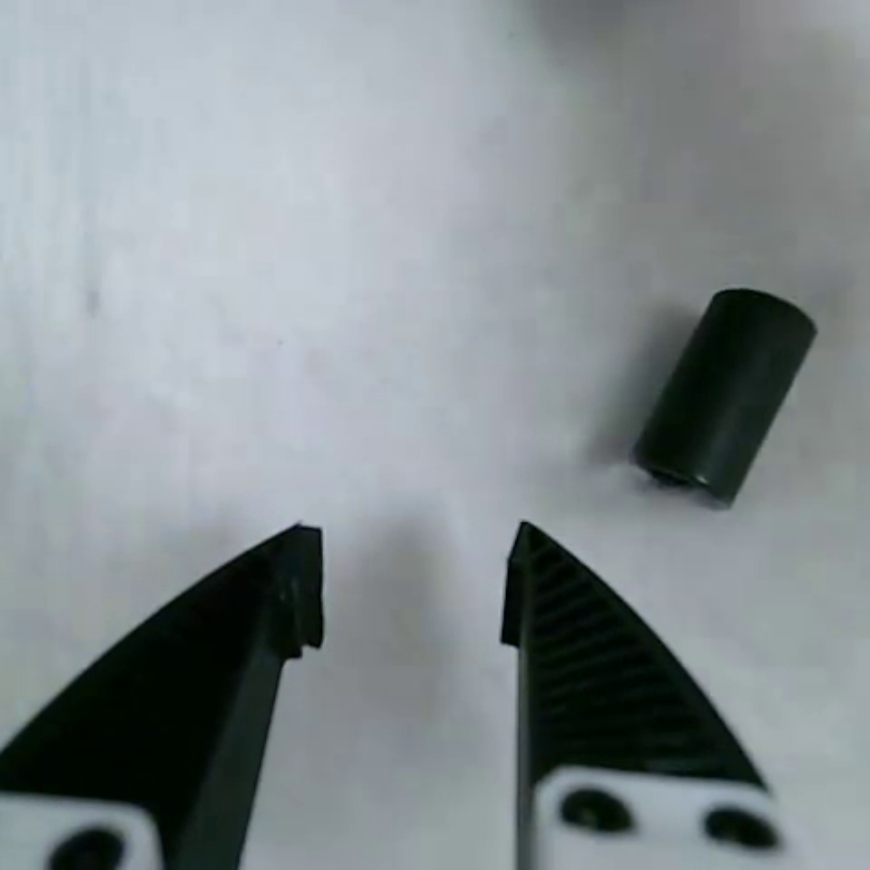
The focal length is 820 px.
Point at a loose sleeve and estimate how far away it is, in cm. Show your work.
Location: (724, 421)
Edge pixels: (678, 484), (772, 296)
Apparent size = √((772 − 678)² + (484 − 296)²) = 210 px
Actual size ≈ 3.5 cm
Distance = focal length × actual size ÷ apparent size = 820 × 3.5 ÷ 210 = 13.7 cm
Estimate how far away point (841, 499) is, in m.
0.14
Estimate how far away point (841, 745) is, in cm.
13.0
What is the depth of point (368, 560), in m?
0.15
